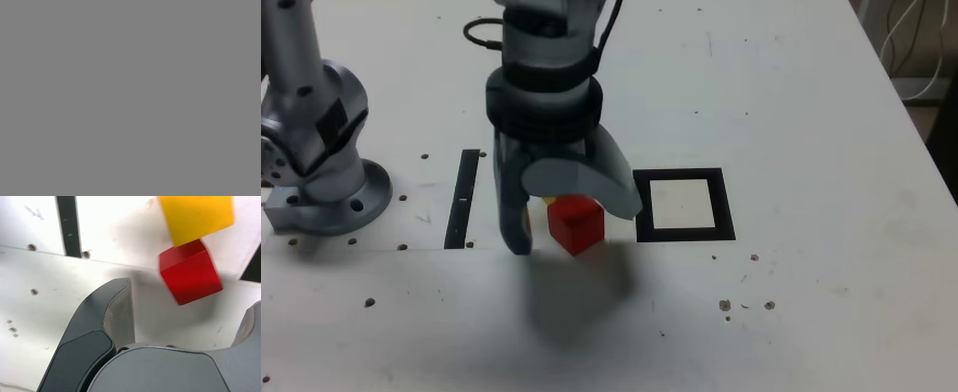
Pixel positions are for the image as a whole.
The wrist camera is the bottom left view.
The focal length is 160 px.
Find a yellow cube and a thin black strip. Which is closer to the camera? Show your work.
Yellow cube: pixel (197, 216), depth ≈ 10.2 cm
Thin black strip: pixel (68, 224), depth ≈ 15.9 cm
Compare the depths: 10.2 < 15.9
Closer: yellow cube
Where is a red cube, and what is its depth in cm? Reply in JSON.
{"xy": [190, 272], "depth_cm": 12.5}
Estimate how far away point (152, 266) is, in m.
0.171
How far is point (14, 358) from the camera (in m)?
0.347
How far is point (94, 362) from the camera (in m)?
0.062
